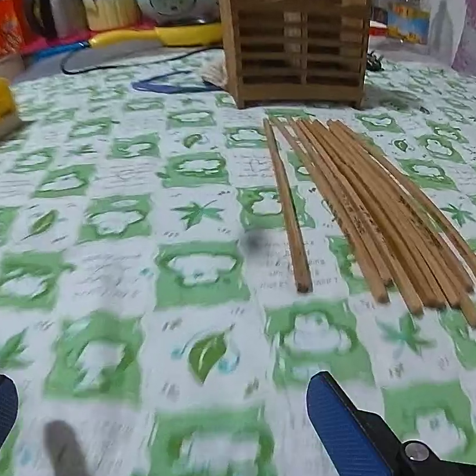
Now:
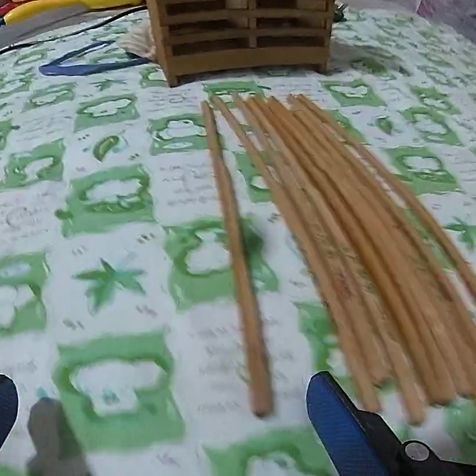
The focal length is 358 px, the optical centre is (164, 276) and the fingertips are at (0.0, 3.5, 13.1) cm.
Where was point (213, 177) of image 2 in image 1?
[271, 164]
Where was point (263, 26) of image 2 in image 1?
[312, 68]
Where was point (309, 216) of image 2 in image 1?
[336, 188]
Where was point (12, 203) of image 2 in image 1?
[120, 166]
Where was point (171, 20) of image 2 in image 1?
[244, 56]
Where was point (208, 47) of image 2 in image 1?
[270, 81]
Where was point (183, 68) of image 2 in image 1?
[250, 95]
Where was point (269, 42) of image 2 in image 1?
[316, 81]
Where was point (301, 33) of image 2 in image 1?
[342, 75]
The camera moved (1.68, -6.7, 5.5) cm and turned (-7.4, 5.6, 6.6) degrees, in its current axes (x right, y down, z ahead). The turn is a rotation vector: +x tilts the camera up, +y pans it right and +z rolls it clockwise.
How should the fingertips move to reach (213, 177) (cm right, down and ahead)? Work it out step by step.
In image 1: (271, 164)
Lens distortion: too large to triangulate
Depth by eye: about 17.7 cm
Right of the camera: about 2.5 cm
Down from the camera: about -5.1 cm
From the fingertips = (right, down, depth) - fingertips = (2.5, -5.1, 17.7) - (0.0, 3.5, 13.1) = (2.5, -8.6, 4.6) cm
Between the fingers? no
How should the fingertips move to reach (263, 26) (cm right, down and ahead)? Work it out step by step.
In image 1: (312, 68)
Lens distortion: too large to triangulate
Depth by eye: about 21.5 cm
Right of the camera: about 7.5 cm
Down from the camera: about -18.9 cm
From the fingertips = (right, down, depth) - fingertips = (7.5, -18.9, 21.5) - (0.0, 3.5, 13.1) = (7.5, -22.4, 8.4) cm
Between the fingers? no
